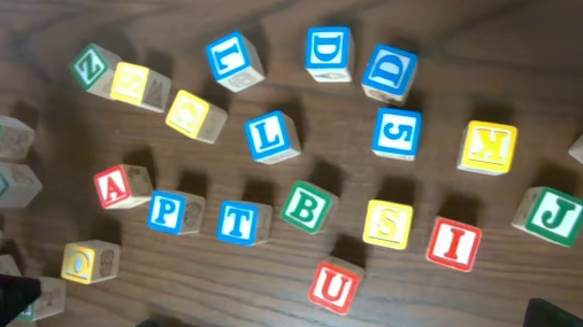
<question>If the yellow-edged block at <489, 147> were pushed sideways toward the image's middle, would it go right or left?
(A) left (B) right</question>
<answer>(A) left</answer>
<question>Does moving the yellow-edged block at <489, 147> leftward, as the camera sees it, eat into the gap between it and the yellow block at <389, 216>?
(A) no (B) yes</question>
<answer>(B) yes</answer>
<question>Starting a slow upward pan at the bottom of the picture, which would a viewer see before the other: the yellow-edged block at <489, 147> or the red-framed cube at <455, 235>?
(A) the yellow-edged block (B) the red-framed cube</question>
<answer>(B) the red-framed cube</answer>
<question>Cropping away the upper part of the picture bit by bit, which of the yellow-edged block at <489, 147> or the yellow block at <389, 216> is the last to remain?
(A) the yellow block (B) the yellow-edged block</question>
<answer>(A) the yellow block</answer>
